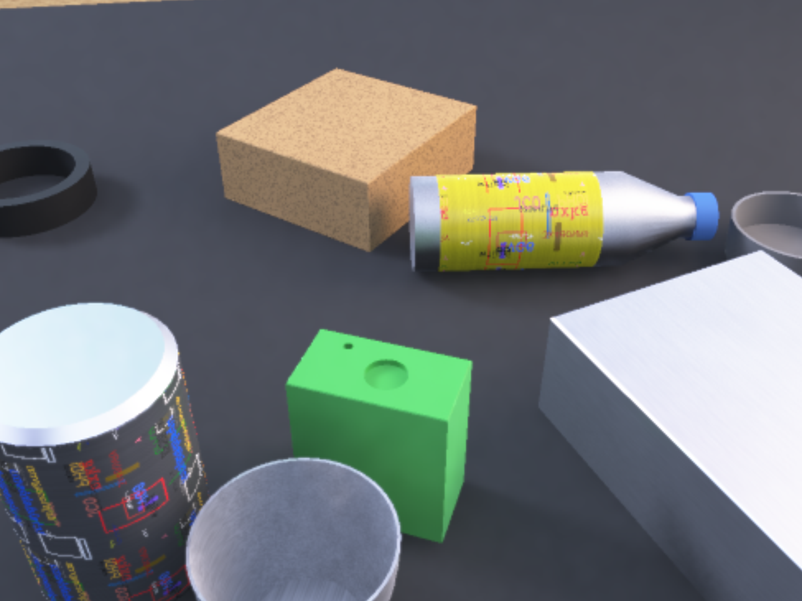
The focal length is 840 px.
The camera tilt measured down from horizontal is 37 degrees.
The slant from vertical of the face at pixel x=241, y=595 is 18 degrees.
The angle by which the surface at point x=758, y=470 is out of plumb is 90 degrees.
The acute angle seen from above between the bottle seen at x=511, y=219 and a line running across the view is 3 degrees.
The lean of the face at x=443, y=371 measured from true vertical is 90 degrees.
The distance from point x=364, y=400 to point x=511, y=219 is 20 centimetres.
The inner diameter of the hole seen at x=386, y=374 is 2 centimetres.
